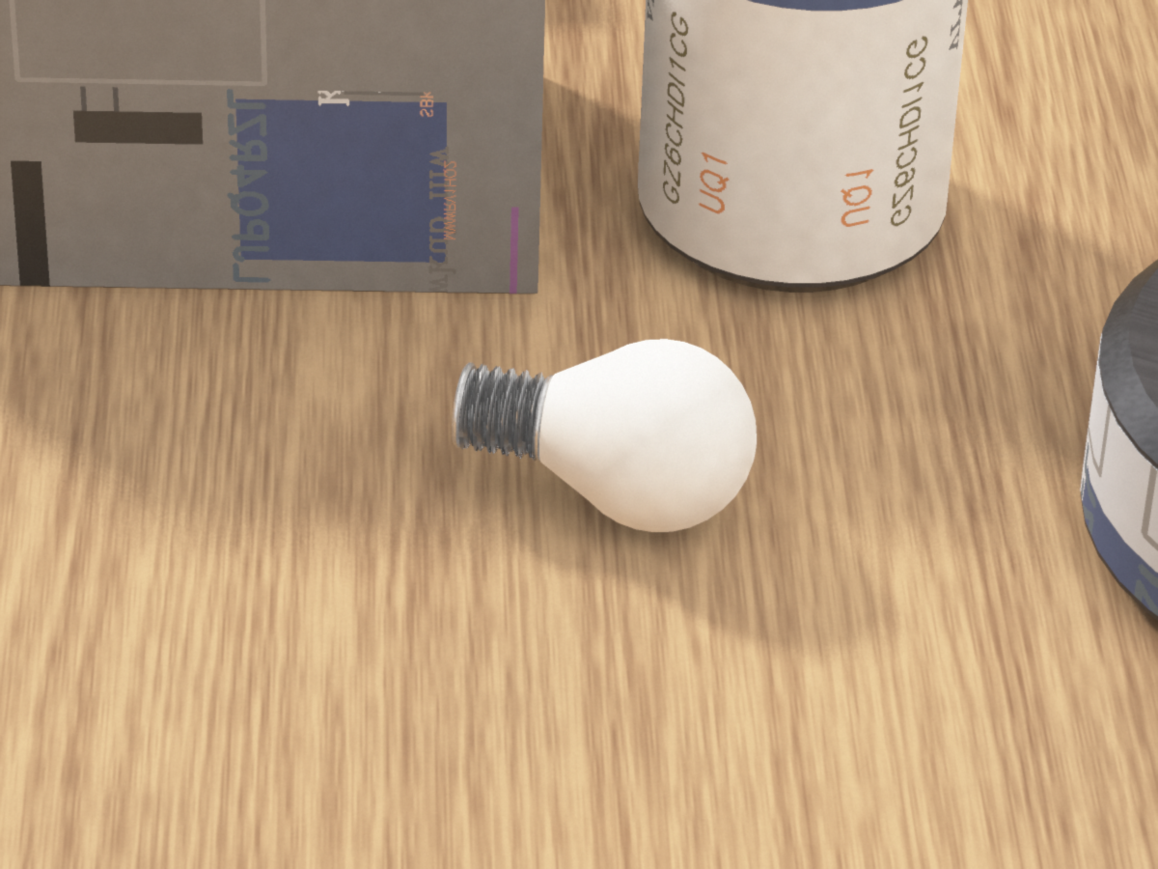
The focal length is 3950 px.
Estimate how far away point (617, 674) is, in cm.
58.9
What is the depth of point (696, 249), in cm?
66.1
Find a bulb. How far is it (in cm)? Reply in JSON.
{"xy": [622, 430], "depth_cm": 59.6}
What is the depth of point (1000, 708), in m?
0.585
